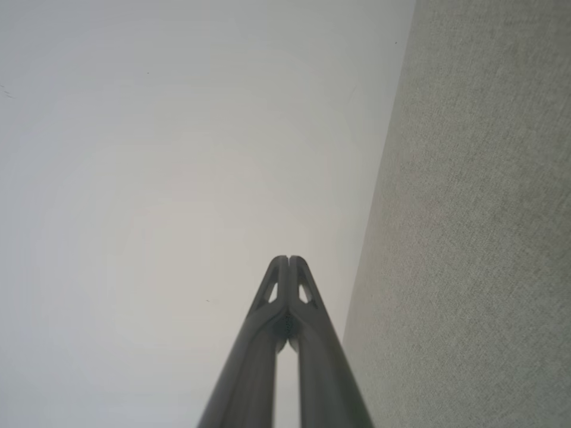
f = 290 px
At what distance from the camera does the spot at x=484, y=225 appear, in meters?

0.183 m

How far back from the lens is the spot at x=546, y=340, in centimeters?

13.9 cm

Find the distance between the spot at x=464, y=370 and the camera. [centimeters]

20.2 cm

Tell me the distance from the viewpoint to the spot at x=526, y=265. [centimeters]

15.1 cm

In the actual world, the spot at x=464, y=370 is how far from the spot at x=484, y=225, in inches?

4.1 in

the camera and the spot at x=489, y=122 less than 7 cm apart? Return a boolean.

False

